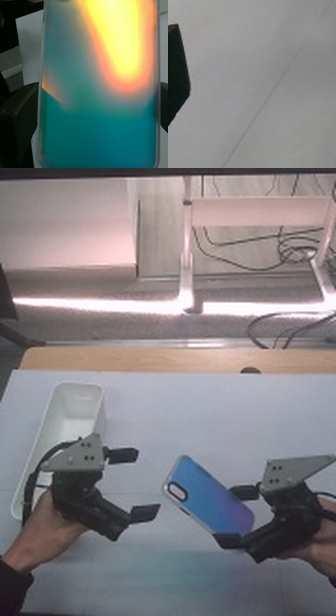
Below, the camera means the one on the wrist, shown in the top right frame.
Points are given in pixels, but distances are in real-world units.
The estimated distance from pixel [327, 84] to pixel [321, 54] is 46 mm.
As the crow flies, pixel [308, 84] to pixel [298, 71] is 21 mm.
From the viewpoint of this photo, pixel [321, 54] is 340 mm away.
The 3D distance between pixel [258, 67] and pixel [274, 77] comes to 24 mm.
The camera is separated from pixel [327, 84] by 311 mm.
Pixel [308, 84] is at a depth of 311 mm.
